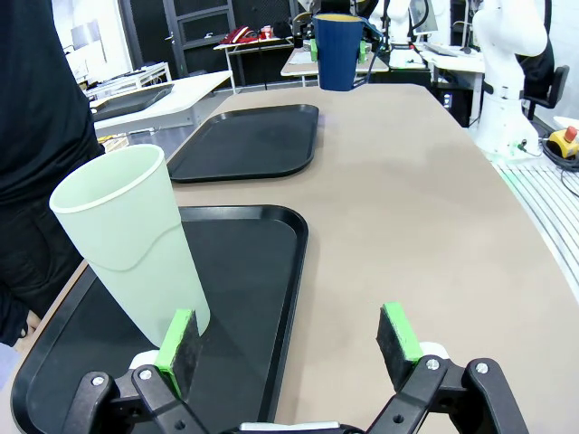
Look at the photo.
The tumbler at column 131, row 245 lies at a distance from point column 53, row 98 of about 0.360m.
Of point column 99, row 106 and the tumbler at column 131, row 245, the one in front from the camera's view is the tumbler at column 131, row 245.
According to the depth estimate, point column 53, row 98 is 0.363m from the camera.
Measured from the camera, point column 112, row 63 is 4.297m away.
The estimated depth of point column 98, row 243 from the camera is 0.173m.
